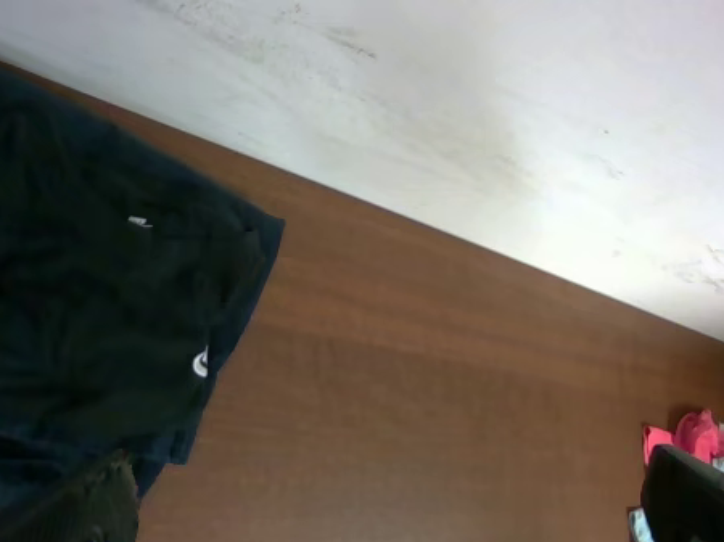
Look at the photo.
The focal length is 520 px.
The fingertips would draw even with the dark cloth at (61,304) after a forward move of 20 cm.
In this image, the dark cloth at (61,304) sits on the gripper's left.
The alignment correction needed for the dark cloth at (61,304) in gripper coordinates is 20 cm left and 7 cm down.
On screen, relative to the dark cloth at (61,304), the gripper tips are lower.
